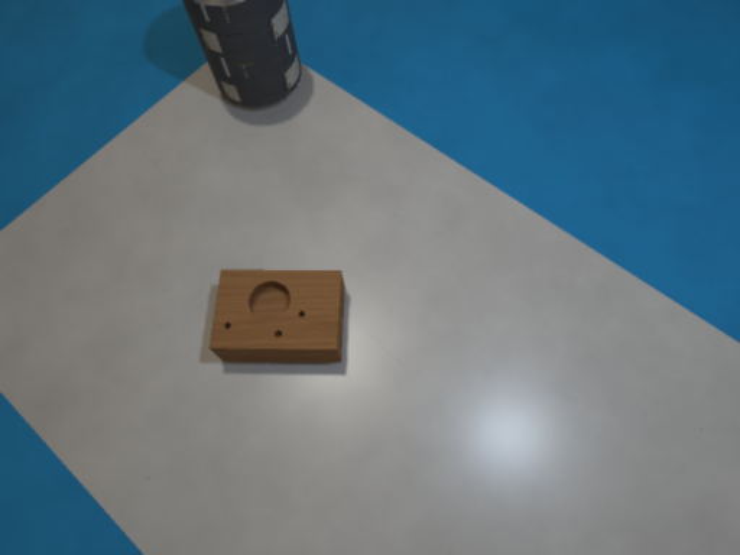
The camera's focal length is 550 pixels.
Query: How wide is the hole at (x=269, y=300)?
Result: Around 0.028 m.
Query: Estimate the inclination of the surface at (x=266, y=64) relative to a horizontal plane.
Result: Around 90°.
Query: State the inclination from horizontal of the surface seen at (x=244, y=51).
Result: Around 90°.
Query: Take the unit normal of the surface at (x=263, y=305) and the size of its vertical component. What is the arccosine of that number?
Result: Around 0°.
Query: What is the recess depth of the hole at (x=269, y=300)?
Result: Around 0.010 m.
